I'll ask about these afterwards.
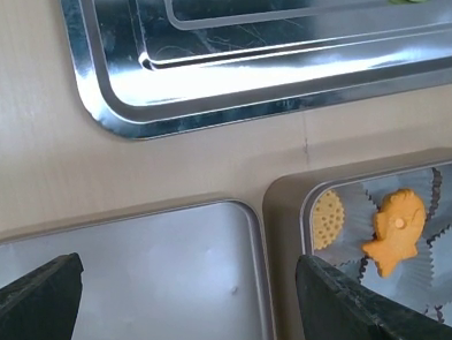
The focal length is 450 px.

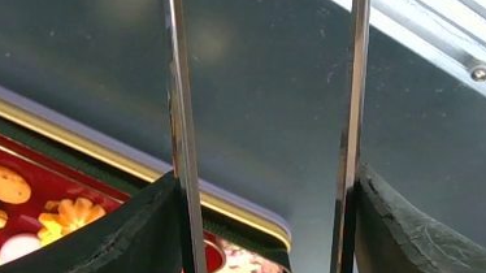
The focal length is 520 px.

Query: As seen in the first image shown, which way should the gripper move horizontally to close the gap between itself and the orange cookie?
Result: right
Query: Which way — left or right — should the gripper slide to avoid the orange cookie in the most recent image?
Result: right
